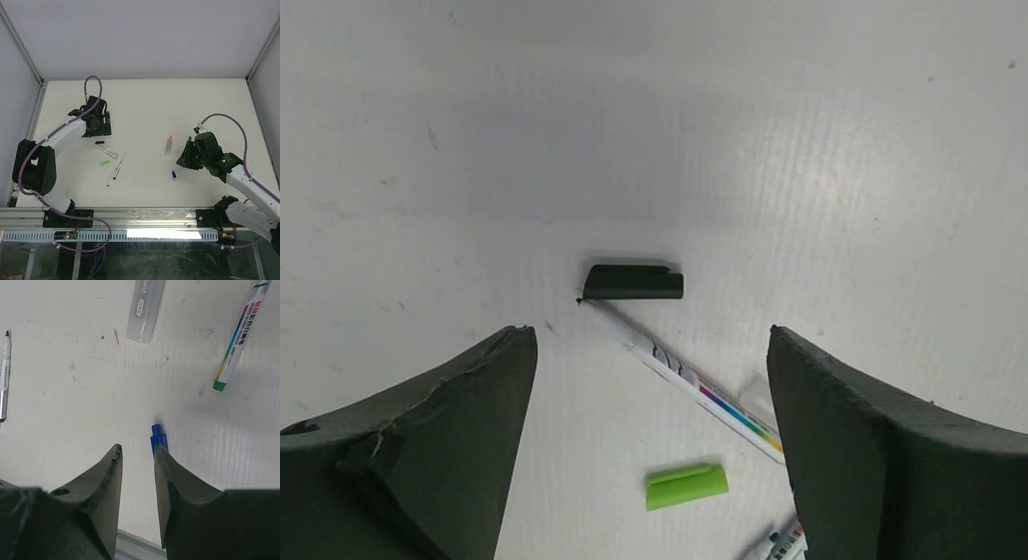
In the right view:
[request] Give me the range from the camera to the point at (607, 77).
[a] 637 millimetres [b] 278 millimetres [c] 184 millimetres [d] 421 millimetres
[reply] c
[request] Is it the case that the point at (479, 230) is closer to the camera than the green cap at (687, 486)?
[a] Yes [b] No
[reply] a
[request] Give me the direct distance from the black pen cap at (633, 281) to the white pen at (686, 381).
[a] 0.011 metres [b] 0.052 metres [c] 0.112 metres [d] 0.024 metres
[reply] b
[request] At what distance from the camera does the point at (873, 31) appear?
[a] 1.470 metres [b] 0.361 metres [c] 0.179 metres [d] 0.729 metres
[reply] c
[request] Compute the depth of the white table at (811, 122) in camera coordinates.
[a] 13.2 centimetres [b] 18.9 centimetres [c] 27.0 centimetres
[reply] b
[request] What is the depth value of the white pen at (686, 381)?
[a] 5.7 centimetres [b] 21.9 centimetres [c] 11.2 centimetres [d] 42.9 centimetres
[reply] b
